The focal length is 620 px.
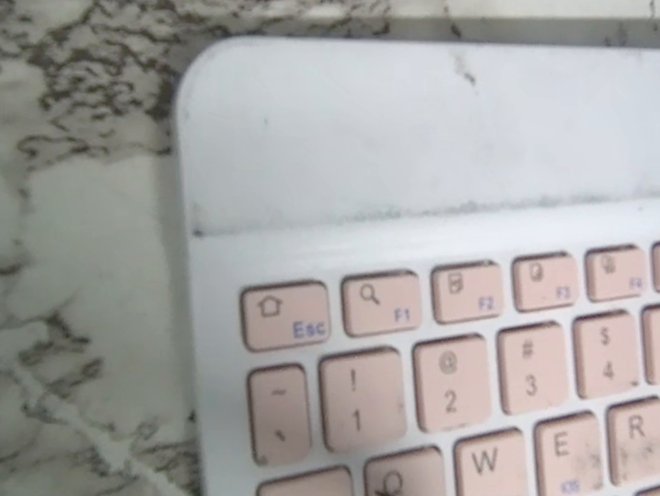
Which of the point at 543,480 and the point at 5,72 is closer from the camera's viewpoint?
the point at 5,72

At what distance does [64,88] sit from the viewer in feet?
0.29

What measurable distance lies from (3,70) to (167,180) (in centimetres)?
2.5

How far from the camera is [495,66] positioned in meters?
0.11

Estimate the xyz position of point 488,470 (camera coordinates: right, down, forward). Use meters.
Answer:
(0.027, 0.035, 0.103)

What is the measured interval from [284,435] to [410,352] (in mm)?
23

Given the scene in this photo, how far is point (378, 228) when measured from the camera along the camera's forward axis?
0.326 ft

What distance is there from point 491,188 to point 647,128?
0.04 m

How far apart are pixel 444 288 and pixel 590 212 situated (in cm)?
3.3

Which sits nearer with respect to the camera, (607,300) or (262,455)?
(262,455)

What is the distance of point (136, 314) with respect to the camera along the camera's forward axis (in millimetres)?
91

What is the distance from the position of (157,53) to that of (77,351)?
0.04 m

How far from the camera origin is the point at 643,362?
0.12 metres

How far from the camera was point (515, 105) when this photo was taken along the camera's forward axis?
4.30 inches

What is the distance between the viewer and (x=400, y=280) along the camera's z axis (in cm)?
10.0

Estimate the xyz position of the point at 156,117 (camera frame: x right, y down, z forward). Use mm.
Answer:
(-25, -18, 92)

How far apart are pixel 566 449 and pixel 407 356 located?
0.04 meters

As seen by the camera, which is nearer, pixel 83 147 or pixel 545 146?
pixel 83 147

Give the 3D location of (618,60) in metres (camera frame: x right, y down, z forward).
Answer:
(0.055, -0.033, 0.118)

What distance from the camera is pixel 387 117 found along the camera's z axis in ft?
0.33

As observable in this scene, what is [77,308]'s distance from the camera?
0.288ft
